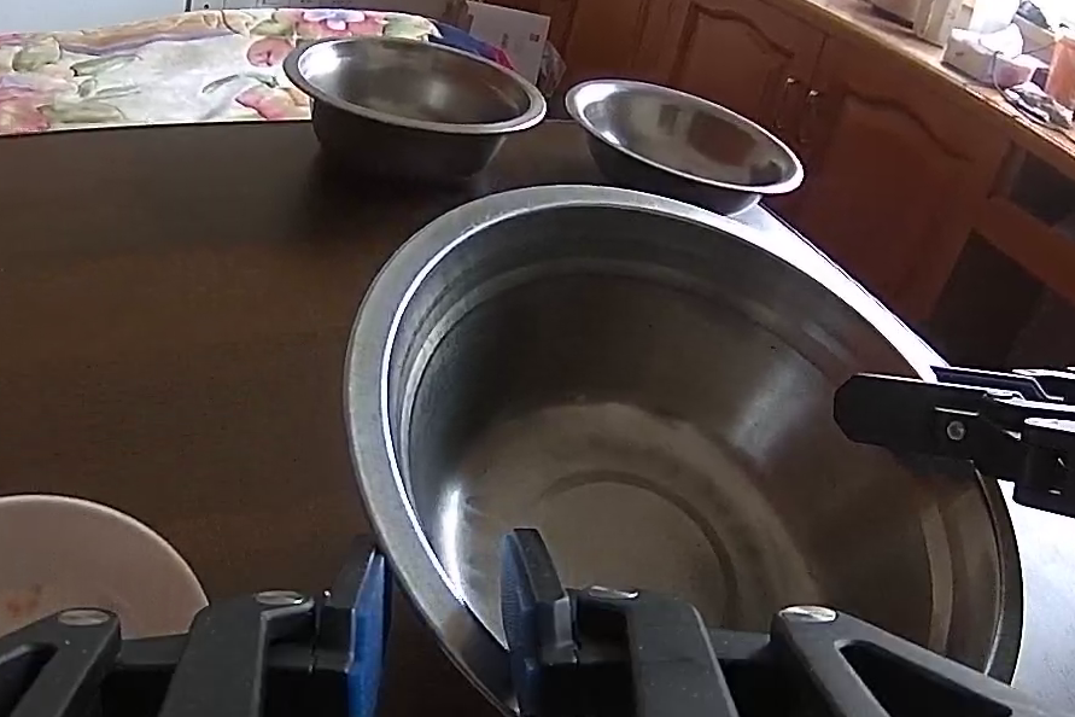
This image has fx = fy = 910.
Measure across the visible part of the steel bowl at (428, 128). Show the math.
True size ≈ 10.5 cm
Edge pixels: (312, 99), (538, 122)
Size in pixels = √((538 − 312)² + (122 − 99)²) = 227 px
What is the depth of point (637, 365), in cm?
23.1
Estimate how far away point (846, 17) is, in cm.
126.8
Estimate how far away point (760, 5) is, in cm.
139.7
